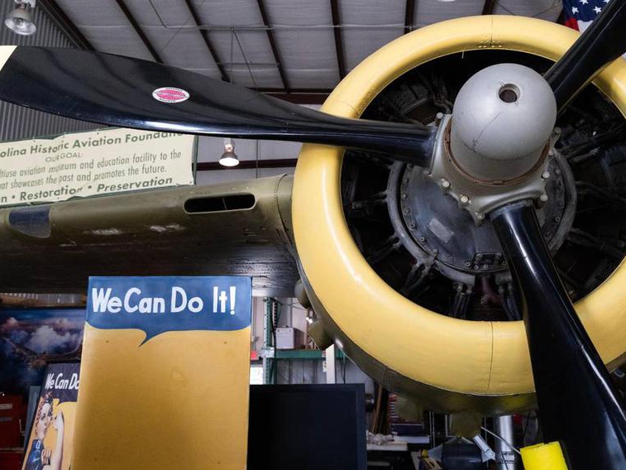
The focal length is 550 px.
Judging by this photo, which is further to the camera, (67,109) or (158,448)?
(67,109)

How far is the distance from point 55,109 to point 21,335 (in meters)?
11.0

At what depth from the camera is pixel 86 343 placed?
1.77 meters

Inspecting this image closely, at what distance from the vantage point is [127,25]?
11763 millimetres

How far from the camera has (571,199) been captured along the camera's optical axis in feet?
7.32

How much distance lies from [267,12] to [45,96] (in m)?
9.69

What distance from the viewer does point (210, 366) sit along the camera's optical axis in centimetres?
173

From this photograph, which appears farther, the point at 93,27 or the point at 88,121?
the point at 93,27

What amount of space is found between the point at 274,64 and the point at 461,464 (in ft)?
34.2

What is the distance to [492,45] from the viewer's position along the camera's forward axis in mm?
2236

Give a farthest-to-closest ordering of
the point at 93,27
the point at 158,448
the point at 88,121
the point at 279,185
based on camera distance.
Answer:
the point at 93,27, the point at 279,185, the point at 88,121, the point at 158,448

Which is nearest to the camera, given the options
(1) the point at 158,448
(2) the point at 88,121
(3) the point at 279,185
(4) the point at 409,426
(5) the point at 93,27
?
(1) the point at 158,448

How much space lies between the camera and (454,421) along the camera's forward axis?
2.14 metres

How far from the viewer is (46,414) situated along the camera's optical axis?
8.67ft

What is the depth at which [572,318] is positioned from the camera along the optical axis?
164 cm

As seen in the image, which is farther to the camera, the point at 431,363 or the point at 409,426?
the point at 409,426

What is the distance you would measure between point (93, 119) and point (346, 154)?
1060 mm

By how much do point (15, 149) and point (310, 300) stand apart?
9.78ft

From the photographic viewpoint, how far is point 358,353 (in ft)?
6.52

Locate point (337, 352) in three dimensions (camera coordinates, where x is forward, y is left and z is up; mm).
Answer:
(10318, -457, -2173)

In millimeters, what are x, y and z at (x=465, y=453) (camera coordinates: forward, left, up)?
(5006, -1365, -1948)

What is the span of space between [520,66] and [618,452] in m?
1.09

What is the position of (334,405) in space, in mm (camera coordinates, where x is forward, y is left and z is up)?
(2227, -85, -685)
